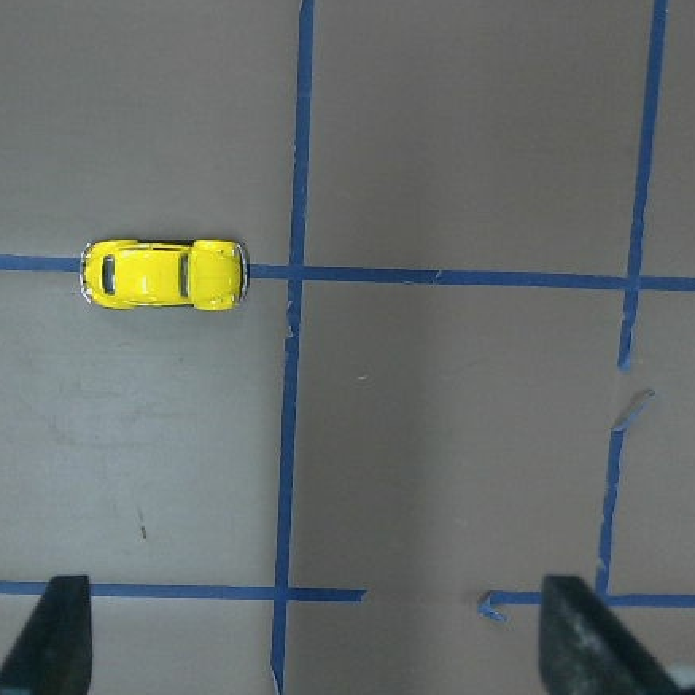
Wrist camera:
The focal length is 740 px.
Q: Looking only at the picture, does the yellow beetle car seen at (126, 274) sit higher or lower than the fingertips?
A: Higher.
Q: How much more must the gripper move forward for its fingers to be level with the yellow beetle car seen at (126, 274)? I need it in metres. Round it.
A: 0.33 m.
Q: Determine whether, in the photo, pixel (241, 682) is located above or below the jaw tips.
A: Below.
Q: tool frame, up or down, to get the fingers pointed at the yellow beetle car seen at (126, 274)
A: Up.
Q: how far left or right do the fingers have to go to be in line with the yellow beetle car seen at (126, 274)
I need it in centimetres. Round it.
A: Left by 10 cm.
